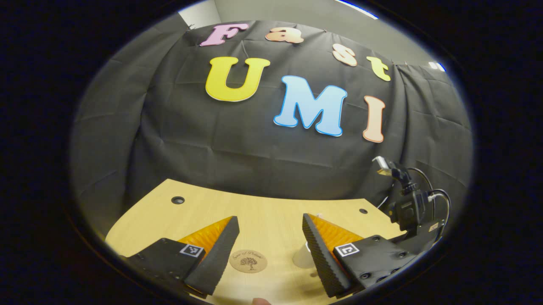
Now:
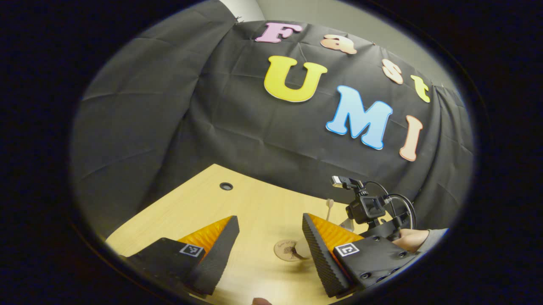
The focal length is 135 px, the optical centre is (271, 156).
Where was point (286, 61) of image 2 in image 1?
[227, 60]
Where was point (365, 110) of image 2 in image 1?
[316, 97]
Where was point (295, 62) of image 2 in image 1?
[236, 60]
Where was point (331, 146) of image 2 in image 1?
[283, 141]
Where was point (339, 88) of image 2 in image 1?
[284, 78]
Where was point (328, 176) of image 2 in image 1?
[287, 174]
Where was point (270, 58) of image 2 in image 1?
[212, 61]
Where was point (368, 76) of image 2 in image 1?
[317, 63]
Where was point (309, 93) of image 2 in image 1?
[252, 90]
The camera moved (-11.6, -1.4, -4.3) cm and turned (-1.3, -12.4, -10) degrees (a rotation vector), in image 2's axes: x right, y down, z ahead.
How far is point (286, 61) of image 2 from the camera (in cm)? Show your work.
Match in image 1: (227, 60)
Lens distortion: too large to triangulate
Depth by eye ≈ 67.0 cm
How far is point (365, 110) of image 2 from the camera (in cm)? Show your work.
Match in image 1: (316, 97)
Lens distortion: too large to triangulate
Depth by eye ≈ 67.1 cm
